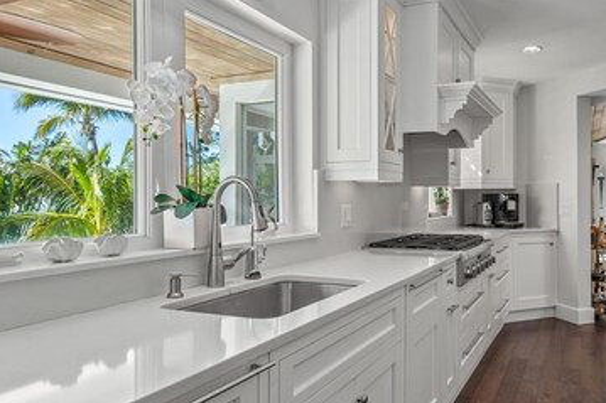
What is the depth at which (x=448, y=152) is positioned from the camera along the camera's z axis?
4.04 metres

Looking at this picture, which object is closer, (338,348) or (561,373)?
(338,348)

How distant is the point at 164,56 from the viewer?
2000 millimetres

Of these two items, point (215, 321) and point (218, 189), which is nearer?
point (215, 321)

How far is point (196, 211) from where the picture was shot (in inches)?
76.3

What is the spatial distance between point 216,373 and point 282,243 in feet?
4.71

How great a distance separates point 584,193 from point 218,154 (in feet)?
13.3

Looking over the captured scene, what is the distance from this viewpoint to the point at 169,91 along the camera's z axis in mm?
1702

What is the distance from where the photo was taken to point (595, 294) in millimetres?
5139

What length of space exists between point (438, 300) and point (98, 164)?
1626 mm

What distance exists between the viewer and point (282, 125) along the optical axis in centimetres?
279

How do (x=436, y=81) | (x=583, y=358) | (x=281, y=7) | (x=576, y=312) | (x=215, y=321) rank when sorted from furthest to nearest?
1. (x=576, y=312)
2. (x=583, y=358)
3. (x=436, y=81)
4. (x=281, y=7)
5. (x=215, y=321)

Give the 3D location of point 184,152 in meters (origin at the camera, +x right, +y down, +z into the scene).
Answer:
(-0.42, -0.18, 2.06)

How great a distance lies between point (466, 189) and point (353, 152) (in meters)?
3.04

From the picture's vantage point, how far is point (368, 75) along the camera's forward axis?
9.13 ft

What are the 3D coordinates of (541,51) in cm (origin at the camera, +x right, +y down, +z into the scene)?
(199, -126, 431)

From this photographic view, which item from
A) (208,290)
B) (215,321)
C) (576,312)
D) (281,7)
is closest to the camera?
(215,321)

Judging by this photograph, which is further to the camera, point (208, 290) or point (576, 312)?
point (576, 312)

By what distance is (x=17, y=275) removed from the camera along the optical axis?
1421 mm

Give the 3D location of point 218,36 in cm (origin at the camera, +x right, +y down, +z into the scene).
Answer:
(-35, -70, 236)

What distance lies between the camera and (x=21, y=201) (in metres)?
1.63

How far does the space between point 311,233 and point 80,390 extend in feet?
6.15

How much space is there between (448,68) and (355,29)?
85 centimetres
